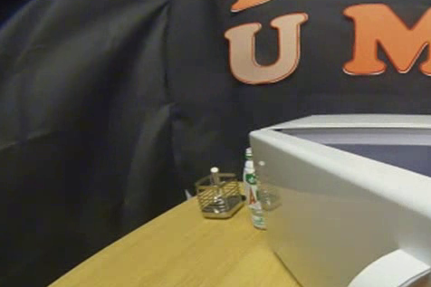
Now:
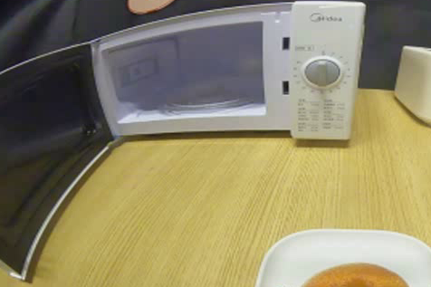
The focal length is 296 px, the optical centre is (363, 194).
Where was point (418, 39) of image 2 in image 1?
out of view
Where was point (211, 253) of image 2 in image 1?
out of view
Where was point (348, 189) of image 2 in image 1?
out of view
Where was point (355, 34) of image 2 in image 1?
out of view
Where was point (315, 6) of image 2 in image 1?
out of view
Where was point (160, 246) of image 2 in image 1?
out of view
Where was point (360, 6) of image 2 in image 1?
out of view
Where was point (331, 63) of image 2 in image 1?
out of view
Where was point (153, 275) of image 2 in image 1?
out of view
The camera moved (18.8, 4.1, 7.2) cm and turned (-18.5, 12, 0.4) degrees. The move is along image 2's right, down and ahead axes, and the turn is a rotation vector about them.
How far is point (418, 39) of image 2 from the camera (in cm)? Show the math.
Match in image 1: out of view, so can't triangulate
Depth ~ 67.0 cm
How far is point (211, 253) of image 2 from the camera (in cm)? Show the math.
Match in image 1: out of view, so can't triangulate
Depth ~ 22.1 cm
